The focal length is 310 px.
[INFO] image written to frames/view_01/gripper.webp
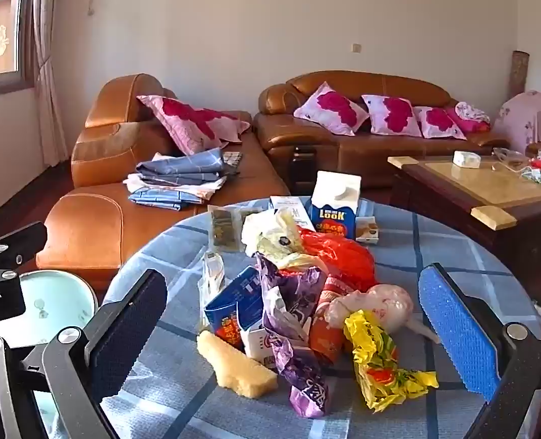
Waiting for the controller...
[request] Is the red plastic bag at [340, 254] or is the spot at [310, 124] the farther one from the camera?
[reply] It's the spot at [310, 124].
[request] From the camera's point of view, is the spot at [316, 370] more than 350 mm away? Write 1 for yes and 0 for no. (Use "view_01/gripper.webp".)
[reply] 0
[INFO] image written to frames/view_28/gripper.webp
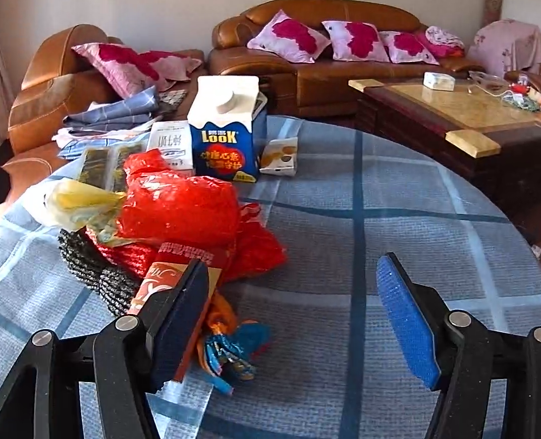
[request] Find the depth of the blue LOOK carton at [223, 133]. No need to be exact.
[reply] Depth: 312 mm.
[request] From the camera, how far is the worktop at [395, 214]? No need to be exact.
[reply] Approximately 275 mm.
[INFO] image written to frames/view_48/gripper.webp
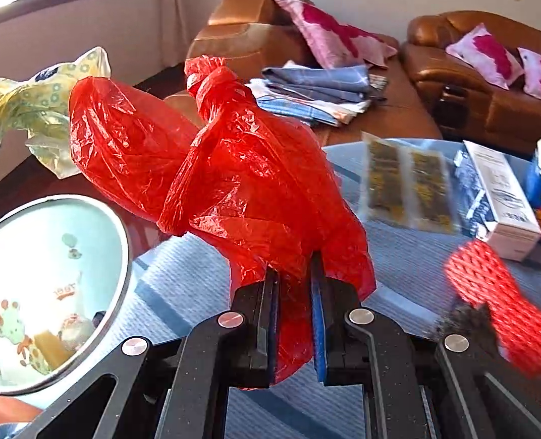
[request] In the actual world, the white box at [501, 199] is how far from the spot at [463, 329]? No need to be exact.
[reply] Somewhere around 153 mm.
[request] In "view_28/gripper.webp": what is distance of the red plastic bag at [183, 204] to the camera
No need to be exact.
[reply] Looks like 190 mm.
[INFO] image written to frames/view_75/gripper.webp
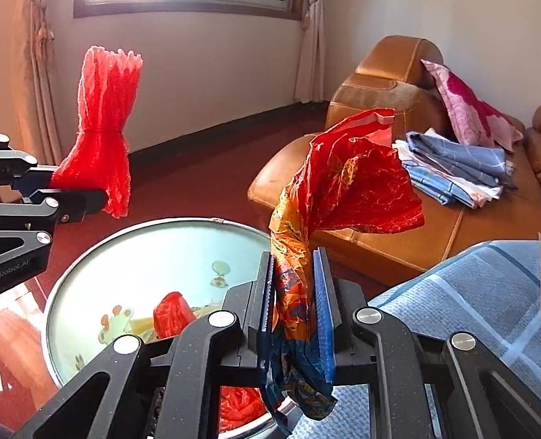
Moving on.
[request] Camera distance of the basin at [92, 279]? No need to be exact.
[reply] 248 mm, roughly.
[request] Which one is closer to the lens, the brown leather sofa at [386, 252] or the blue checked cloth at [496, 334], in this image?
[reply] That would be the blue checked cloth.
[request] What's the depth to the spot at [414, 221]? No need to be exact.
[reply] The camera is 133 mm from the spot at [414, 221].
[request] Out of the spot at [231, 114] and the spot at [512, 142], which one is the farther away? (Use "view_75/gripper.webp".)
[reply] The spot at [231, 114].
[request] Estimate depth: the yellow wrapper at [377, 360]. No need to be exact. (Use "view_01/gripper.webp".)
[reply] About 227 mm.
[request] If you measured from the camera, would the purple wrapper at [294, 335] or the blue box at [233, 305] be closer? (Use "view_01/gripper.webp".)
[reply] The purple wrapper is nearer the lens.
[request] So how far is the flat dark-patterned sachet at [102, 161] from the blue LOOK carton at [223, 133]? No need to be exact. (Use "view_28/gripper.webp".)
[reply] That's roughly 184 mm.
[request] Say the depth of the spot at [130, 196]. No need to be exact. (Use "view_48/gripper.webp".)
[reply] Close to 106 mm.
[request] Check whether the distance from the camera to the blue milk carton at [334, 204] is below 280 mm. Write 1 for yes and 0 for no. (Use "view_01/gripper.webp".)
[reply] 0
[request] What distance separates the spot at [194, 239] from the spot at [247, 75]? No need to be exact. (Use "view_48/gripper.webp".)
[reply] 1024 mm
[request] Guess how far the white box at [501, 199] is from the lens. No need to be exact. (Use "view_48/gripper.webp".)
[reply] Roughly 213 mm from the viewpoint.
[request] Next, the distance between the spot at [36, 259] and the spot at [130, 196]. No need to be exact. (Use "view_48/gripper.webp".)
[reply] Looks like 304 mm.
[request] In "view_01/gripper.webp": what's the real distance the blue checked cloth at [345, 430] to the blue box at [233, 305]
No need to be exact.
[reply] Looks like 154 mm.
